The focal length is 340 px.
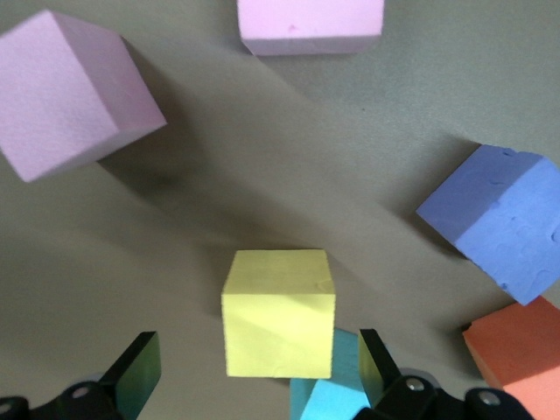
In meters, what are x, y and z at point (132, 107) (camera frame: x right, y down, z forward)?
(-0.082, -0.057, 0.184)

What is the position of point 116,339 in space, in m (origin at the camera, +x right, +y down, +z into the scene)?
(-0.134, 0.103, 0.272)

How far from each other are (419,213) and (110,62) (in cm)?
20.6

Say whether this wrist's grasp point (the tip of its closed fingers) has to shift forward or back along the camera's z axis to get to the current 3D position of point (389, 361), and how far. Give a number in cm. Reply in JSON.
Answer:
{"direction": "back", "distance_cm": 4.5}

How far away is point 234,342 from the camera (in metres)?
0.193

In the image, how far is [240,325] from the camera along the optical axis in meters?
0.190

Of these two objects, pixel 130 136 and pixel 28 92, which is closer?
pixel 28 92

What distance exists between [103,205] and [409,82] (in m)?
0.219

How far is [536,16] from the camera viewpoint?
0.626 ft

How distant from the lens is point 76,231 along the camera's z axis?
244 millimetres

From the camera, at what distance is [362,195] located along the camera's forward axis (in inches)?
8.98

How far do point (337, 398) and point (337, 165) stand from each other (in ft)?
0.481

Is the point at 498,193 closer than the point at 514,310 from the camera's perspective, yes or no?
Yes

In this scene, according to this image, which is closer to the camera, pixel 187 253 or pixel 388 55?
pixel 388 55

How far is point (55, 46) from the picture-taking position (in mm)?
150

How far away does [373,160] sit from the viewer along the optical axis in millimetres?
220

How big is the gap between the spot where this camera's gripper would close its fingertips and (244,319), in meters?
0.027

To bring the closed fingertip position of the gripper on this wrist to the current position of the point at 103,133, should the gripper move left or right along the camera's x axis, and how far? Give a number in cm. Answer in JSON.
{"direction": "left", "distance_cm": 7.5}

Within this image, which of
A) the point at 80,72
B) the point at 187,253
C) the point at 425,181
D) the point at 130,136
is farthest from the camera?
the point at 187,253

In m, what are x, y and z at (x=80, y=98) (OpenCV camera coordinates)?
(-0.094, -0.052, 0.156)

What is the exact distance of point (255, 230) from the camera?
239mm

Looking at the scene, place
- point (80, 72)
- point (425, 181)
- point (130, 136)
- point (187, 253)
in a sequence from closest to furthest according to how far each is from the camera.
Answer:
1. point (80, 72)
2. point (130, 136)
3. point (425, 181)
4. point (187, 253)

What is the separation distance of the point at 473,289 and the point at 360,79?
6.73 inches

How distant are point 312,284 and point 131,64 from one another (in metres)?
0.171

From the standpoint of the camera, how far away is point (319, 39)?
0.512ft

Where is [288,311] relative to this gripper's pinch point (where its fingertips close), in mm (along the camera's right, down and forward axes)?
(14, -4, 23)

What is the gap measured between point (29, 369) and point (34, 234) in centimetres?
12.8
